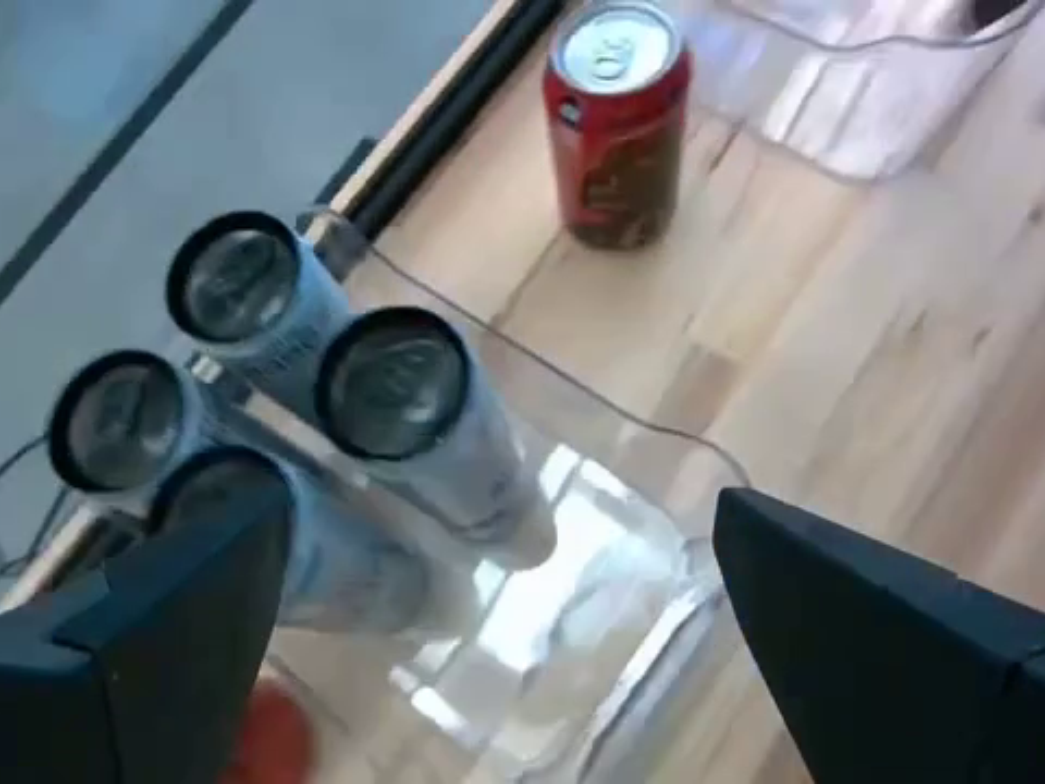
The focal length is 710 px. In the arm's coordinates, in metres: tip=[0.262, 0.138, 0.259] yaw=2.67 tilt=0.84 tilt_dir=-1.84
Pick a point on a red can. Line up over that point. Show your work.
Red can: at (617, 77)
Spot straight below the gripper: (590, 679)
Offset right in the image: about 0.039 m
Offset up in the image: about 0.222 m
Image right, in the arm's axes = (cos(yaw), sin(yaw)) = (cos(2.67), sin(2.67)) = (-0.891, 0.454)
Image up, in the arm's axes = (-sin(yaw), cos(yaw)) = (-0.454, -0.891)
Move = offset right * image right + offset up * image up = 0.039 * (-0.891, 0.454) + 0.222 * (-0.454, -0.891) = (-0.136, -0.180) m
Goal = tip + move = (0.262, 0.138) + (-0.136, -0.180) = (0.126, -0.042) m
Distance to move = sqrt((-0.136)^2 + (-0.180)^2) = 0.226 m
Lined up before the move (within 0.02 m)? 0.226 >= 0.02, so no
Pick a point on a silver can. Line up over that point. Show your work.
Silver can: at (253, 295)
Spot straight below the gripper: (590, 679)
Offset right in the image: about -0.100 m
Offset up in the image: about 0.116 m
Image right, in the arm's axes = (cos(yaw), sin(yaw)) = (cos(2.67), sin(2.67)) = (-0.891, 0.454)
Image up, in the arm's axes = (-sin(yaw), cos(yaw)) = (-0.454, -0.891)
Move = offset right * image right + offset up * image up = -0.100 * (-0.891, 0.454) + 0.116 * (-0.454, -0.891) = (0.036, -0.149) m
Goal = tip + move = (0.262, 0.138) + (0.036, -0.149) = (0.298, -0.011) m
Distance to move = sqrt(0.036^2 + (-0.149)^2) = 0.153 m
Lined up before the move (within 0.02 m)? 0.153 >= 0.02, so no
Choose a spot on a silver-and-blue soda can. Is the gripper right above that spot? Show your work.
Silver-and-blue soda can: at (138, 414)
Spot straight below the gripper: (590, 679)
Offset right in the image: about -0.141 m
Offset up in the image: about 0.075 m
Image right, in the arm's axes = (cos(yaw), sin(yaw)) = (cos(2.67), sin(2.67)) = (-0.891, 0.454)
Image up, in the arm's axes = (-sin(yaw), cos(yaw)) = (-0.454, -0.891)
Move = offset right * image right + offset up * image up = -0.141 * (-0.891, 0.454) + 0.075 * (-0.454, -0.891) = (0.092, -0.131) m
Goal = tip + move = (0.262, 0.138) + (0.092, -0.131) = (0.354, 0.007) m
Distance to move = sqrt(0.092^2 + (-0.131)^2) = 0.160 m
Lined up (within 0.02 m)? 0.160 >= 0.02, so no
